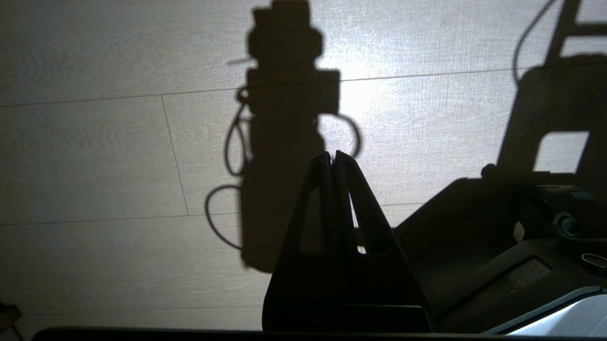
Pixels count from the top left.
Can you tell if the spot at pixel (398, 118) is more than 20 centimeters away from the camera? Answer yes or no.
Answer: yes
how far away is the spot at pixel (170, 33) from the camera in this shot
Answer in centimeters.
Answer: 41.3
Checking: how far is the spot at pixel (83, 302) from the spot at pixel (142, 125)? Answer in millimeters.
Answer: 395
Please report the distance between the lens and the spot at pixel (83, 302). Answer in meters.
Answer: 0.592
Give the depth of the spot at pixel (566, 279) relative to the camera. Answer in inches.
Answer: 10.4
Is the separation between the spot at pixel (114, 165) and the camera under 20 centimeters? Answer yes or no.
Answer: no
